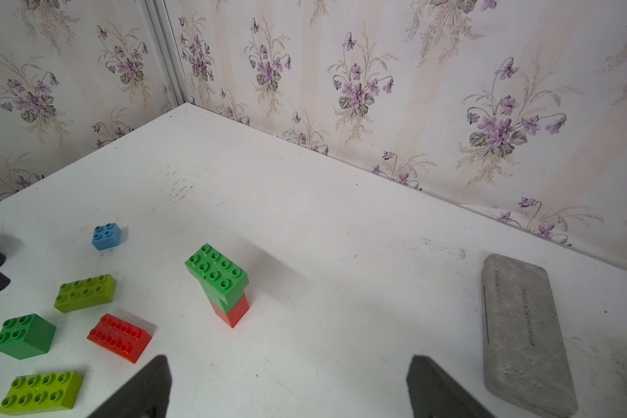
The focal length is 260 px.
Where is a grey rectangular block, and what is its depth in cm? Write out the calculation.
Pixel: (526, 334)
Endpoints: (483, 347), (561, 330)
Size in the image = √((561 - 483)² + (347 - 330)²) = 80 px
Real size ≈ 8.3 cm
Depth = focal length × real size / size in the image = 260 × 8.3 / 80 = 27.0 cm
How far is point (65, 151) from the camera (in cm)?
63.2
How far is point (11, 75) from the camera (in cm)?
51.5
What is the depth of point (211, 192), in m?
0.510
